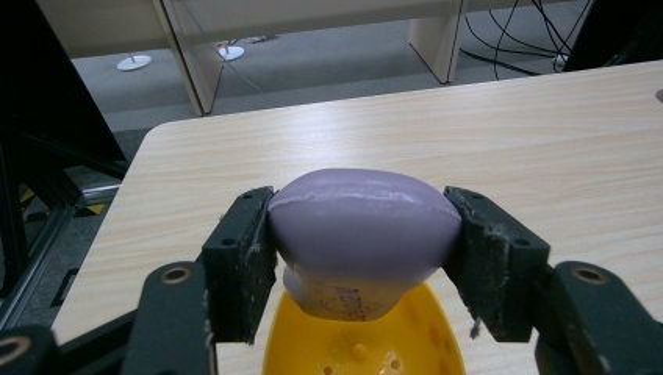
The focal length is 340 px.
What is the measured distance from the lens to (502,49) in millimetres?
1727

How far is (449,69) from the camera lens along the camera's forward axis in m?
1.597

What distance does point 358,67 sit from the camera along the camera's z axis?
5.908ft

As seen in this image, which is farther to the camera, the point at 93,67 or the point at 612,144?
the point at 93,67

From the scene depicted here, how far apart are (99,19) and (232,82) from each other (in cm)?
62.7

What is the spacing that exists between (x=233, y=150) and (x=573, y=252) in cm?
28.8

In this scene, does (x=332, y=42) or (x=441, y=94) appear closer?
(x=441, y=94)

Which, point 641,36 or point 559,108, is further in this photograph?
point 641,36

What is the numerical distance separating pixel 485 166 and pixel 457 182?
3.5 cm

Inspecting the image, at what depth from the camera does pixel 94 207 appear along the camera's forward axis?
1156mm

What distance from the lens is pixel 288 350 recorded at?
5.82 inches

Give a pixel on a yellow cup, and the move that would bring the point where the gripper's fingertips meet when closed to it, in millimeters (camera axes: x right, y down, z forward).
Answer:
(360, 347), offset (4, 70, 50)

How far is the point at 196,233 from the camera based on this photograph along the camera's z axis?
0.256m

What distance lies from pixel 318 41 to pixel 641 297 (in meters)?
2.138

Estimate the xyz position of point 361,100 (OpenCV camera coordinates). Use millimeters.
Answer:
(34, -99, 385)

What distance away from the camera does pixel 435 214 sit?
0.267 ft

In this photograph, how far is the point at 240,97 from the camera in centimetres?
163.1

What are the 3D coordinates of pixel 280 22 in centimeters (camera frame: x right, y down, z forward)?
(-21.1, -68.3, 139.8)
